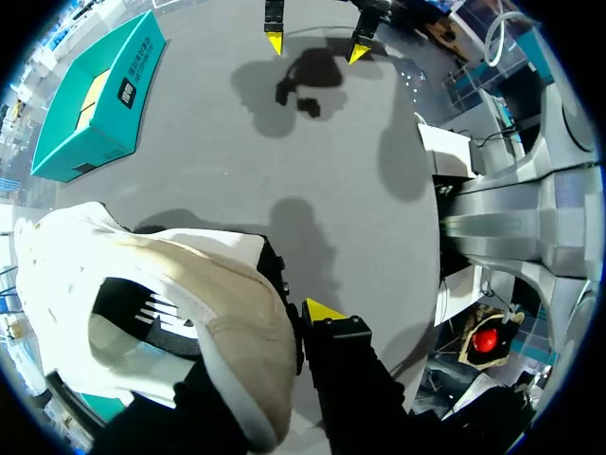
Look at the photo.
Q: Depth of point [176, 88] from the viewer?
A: Seen from the camera, point [176, 88] lies at a depth of 29.4 cm.
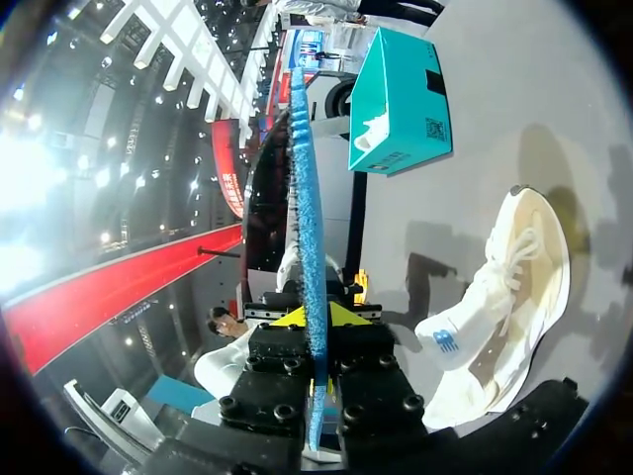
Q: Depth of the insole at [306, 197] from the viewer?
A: Seen from the camera, the insole at [306, 197] lies at a depth of 6.8 cm.
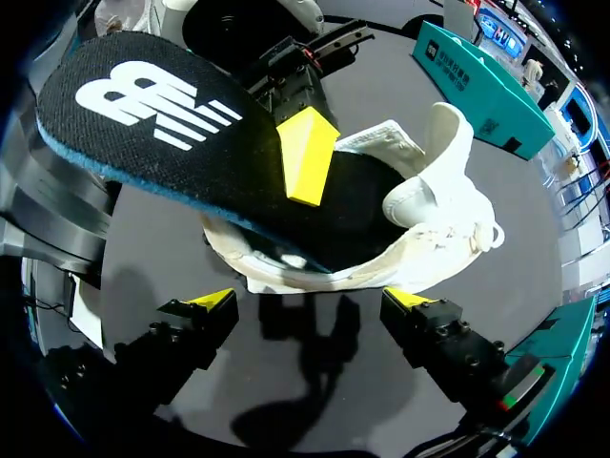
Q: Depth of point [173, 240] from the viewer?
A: Seen from the camera, point [173, 240] lies at a depth of 20.1 cm.
